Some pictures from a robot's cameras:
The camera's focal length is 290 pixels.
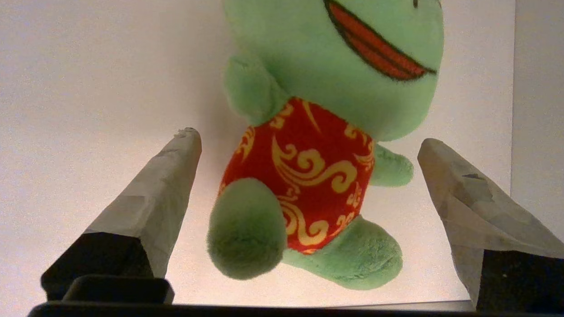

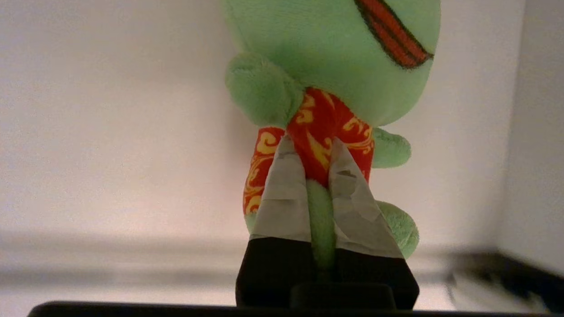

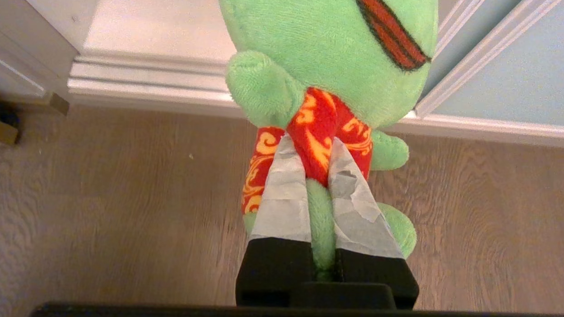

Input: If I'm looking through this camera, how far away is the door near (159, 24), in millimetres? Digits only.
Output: 718
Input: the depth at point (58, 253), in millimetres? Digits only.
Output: 644
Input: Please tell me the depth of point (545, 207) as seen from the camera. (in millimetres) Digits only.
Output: 715
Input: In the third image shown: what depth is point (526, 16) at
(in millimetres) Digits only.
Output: 375
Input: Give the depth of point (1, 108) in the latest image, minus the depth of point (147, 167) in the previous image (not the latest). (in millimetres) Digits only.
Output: 503
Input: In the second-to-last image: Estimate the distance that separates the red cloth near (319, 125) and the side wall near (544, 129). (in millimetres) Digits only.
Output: 237
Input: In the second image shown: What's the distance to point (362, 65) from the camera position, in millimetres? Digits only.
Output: 141
